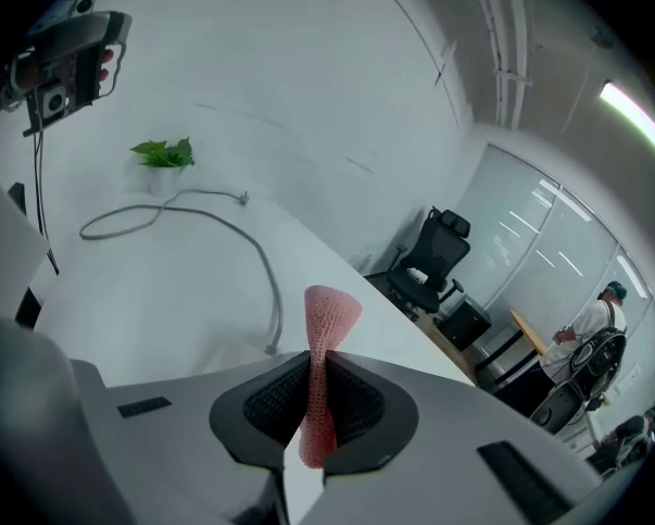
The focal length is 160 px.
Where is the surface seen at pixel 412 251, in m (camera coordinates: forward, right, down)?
(1.625, 0.892, -0.119)

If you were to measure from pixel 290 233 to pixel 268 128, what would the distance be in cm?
44.8

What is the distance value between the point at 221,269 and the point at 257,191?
0.517m

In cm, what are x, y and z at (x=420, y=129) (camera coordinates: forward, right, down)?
(99.4, 73.0, -104.2)

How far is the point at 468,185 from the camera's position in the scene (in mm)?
1691

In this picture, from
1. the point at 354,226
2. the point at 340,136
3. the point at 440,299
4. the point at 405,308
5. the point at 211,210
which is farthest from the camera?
the point at 405,308

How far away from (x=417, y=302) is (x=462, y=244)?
819 millimetres

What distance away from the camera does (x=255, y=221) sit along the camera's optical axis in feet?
1.466

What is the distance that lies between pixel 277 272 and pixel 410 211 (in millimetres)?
1750

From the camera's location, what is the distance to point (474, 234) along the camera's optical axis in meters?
1.734

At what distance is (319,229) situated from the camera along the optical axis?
39.47 inches

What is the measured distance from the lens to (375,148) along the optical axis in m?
0.872

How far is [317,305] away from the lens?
12.1 cm

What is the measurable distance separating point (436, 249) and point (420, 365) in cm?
164.3

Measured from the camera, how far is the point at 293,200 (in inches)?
30.57

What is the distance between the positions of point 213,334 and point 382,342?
247mm

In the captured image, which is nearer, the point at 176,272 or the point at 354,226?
the point at 176,272

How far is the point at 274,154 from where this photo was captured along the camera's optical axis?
59.0cm

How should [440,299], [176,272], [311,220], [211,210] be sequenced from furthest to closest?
[440,299] > [311,220] > [211,210] > [176,272]

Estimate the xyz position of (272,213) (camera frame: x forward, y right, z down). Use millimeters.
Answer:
(548, -193, -173)

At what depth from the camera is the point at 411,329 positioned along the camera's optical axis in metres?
0.299

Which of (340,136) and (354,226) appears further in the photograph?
(354,226)

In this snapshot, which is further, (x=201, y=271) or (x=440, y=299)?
(x=440, y=299)
